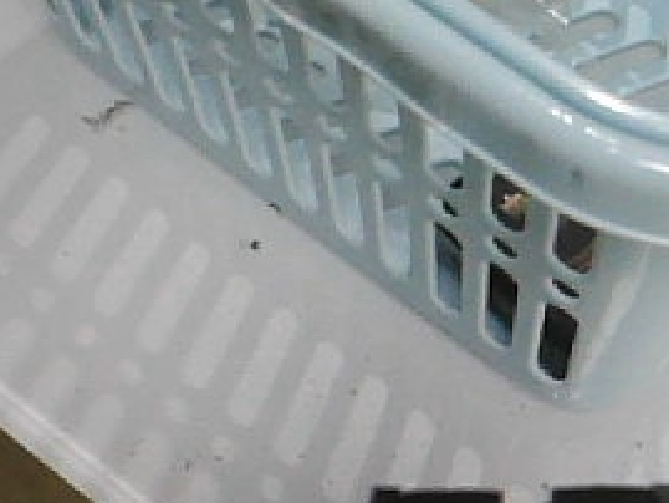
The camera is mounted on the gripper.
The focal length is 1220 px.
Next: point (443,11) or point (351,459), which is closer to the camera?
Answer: Point (443,11)
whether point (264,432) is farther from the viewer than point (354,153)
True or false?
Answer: True
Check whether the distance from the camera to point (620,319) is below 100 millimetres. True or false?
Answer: False
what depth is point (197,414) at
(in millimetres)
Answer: 389 millimetres
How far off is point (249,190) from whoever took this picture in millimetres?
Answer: 428 millimetres
